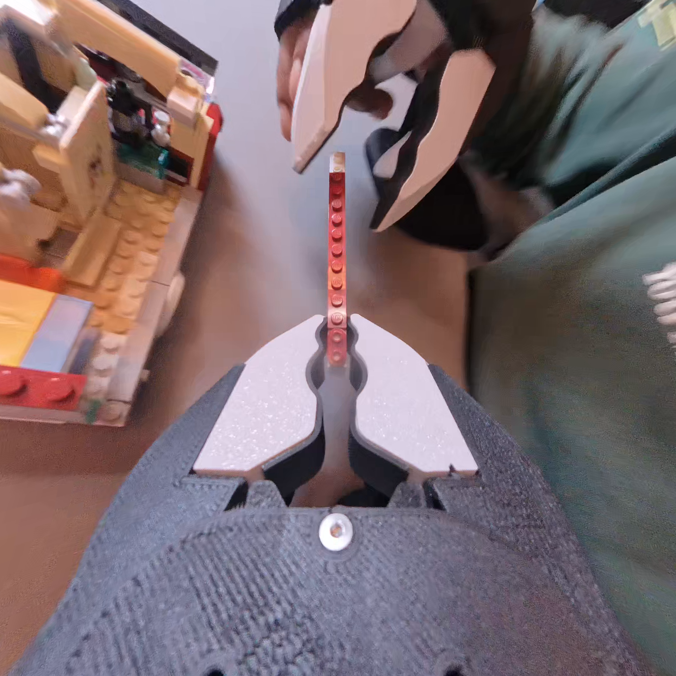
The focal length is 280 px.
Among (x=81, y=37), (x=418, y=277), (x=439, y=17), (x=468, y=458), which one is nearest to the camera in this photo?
(x=468, y=458)

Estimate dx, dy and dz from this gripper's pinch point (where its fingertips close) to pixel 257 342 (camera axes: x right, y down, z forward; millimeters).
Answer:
(-45, 11, 16)

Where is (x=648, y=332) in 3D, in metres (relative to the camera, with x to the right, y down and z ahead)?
(0.203, -0.004, 0.185)

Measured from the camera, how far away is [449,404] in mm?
81

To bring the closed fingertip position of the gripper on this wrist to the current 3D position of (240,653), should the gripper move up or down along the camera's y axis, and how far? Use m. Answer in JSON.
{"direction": "down", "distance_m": 0.051}

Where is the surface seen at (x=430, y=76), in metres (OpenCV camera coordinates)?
(0.046, -0.129, 0.139)

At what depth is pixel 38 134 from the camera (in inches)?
3.12

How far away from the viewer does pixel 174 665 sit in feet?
0.120

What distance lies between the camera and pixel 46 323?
7.7 cm

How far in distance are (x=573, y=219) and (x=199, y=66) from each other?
11.48 inches

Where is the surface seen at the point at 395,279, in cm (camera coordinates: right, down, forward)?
(5.1, -5.1, 24.8)

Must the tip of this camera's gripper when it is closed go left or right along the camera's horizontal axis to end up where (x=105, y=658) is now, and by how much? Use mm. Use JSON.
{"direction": "left", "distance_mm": 30}

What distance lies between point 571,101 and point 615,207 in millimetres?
152

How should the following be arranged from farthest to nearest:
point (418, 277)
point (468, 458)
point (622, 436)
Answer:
point (418, 277) > point (622, 436) > point (468, 458)

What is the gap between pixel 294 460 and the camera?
2.69 inches

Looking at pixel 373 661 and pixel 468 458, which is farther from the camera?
pixel 468 458

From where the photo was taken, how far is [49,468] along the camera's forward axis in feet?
0.333

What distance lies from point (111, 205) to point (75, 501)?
0.387 feet

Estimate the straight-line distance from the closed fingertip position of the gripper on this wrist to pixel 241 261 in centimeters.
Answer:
7.4

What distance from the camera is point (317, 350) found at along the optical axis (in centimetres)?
10.2

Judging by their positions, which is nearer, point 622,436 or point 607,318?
point 622,436

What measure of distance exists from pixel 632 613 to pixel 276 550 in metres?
0.239

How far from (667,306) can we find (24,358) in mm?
314

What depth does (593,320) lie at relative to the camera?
20.8 cm

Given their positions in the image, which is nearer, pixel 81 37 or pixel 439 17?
pixel 81 37

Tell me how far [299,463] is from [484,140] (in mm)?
403

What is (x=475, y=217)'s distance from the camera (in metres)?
0.333
